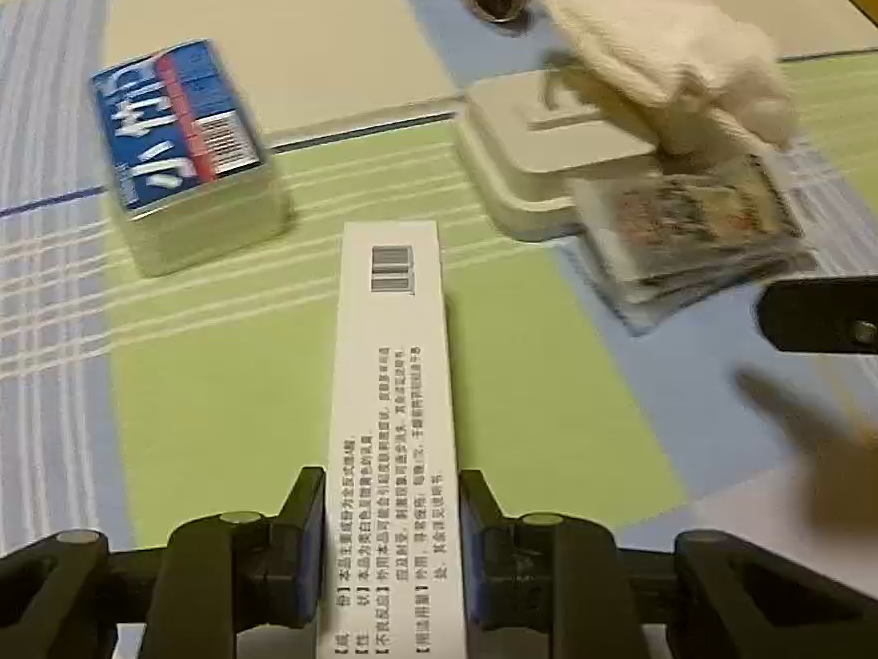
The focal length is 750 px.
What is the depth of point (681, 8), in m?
0.24
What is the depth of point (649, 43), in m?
0.22
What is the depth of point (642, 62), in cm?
22.3
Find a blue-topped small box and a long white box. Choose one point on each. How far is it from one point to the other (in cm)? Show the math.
Blue-topped small box: pixel (195, 182), depth ≈ 22.7 cm
Long white box: pixel (390, 629), depth ≈ 11.9 cm
Gap across the image ≈ 11.3 cm
Depth gap = 22.7 − 11.9 = 10.8 cm
Total distance = √(gap across the image² + depth gap²) = √(11.3² + 10.8²) = 15.6 cm
